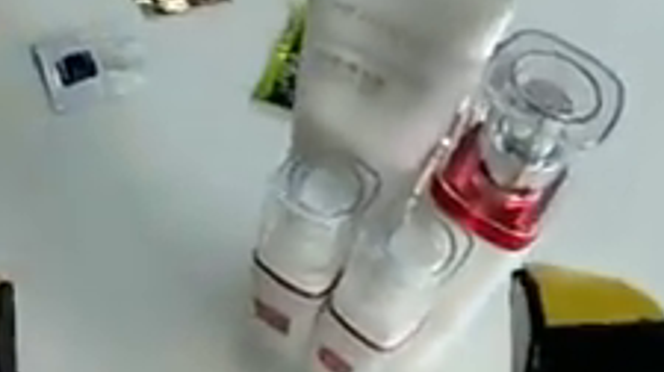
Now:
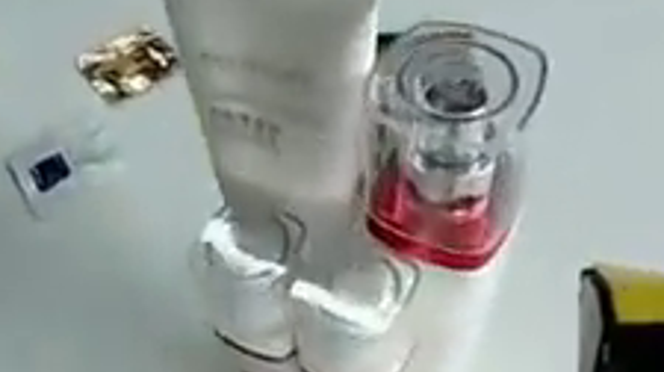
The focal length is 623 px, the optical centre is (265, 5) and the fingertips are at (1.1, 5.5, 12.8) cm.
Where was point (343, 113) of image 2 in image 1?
[447, 86]
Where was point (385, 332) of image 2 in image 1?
[429, 288]
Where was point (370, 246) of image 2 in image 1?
[429, 209]
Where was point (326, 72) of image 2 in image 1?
[446, 46]
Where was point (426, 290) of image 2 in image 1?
[474, 258]
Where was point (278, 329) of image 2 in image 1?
[323, 267]
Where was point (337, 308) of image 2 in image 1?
[393, 259]
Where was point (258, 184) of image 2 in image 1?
[339, 129]
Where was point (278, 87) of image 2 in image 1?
[396, 48]
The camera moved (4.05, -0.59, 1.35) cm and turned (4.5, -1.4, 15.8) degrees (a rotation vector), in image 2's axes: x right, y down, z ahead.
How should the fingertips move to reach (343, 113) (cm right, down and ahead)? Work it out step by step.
Match in image 1: (447, 86)
Lens distortion: small
Corrected for the turn = (447, 86) rotated by (-4.5, 1.4, -15.8) degrees = (488, 81)
Parallax in x = 488 - 343 = 145 px
Pixels from centre = 488 - 265 = 223 px
Depth = (focal length * move right - pixels from centre * move ahead) / parallax = (623 * 4.05 - 223 * 1.35) / 145 = (2523.15 - 301.05) / 145 = 2222.1 / 145 = 15.3 cm
Right of the camera = (x - centre x) * depth / focal length = (343 - 265) * 15.3 / 623 = 1.9 cm
Down from the camera = (y - centre y) * depth / focal length = (113 - 5) * 15.3 / 623 = 2.7 cm
Offset = (right, down, depth) - fingertips = (1.9, 2.7, 15.3) - (1.1, 5.5, 12.8) = (0.8, -2.8, 2.5) cm
Is that point where the fingertips would close? no
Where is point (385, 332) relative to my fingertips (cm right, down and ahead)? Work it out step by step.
Match in image 1: (429, 288)
Lens distortion: too large to triangulate
Depth by eye ~ 13.3 cm
Right of the camera ~ 2.9 cm
Down from the camera ~ 7.9 cm
Offset = (right, down, depth) - fingertips = (2.9, 7.9, 13.3) - (1.1, 5.5, 12.8) = (1.8, 2.4, 0.5) cm
Is that point where the fingertips would close? no
